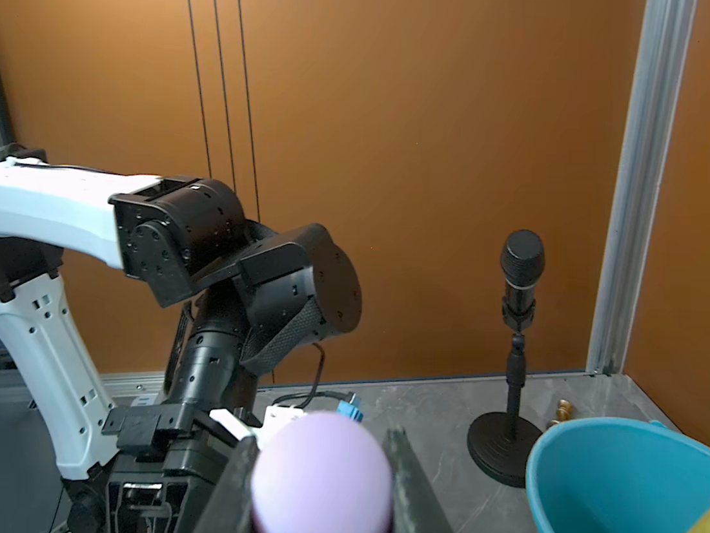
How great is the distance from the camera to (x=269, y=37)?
60.8 cm

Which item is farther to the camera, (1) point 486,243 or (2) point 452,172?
(1) point 486,243

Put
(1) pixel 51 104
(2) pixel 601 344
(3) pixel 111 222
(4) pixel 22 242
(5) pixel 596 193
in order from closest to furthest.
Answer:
(3) pixel 111 222
(4) pixel 22 242
(1) pixel 51 104
(5) pixel 596 193
(2) pixel 601 344

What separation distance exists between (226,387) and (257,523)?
0.739 ft

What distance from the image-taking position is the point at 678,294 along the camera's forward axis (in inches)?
27.79

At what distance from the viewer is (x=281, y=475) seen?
2.74 inches

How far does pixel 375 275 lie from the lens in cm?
77.6

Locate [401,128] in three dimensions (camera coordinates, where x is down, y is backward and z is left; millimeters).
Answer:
(-206, -676, -72)

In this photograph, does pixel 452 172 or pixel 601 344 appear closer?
pixel 452 172

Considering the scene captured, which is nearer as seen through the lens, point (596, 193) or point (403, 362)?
point (596, 193)

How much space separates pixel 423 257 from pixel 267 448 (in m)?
0.708

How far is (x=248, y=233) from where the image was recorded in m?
0.329

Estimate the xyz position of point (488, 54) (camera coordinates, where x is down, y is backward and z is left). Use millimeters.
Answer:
(-302, -641, -201)

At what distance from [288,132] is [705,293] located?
0.643 metres

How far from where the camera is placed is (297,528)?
0.219 feet

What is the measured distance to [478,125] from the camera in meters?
0.683

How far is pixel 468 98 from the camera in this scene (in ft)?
2.182

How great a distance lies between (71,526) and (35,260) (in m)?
0.266

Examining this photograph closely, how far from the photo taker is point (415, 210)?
2.403 feet

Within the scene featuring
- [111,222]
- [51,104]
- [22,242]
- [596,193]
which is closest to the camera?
[111,222]

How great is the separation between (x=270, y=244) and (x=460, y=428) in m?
0.536

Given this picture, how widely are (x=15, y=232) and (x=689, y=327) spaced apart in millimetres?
853

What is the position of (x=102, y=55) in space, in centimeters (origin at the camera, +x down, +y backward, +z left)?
(-29.6, -59.7, 38.0)
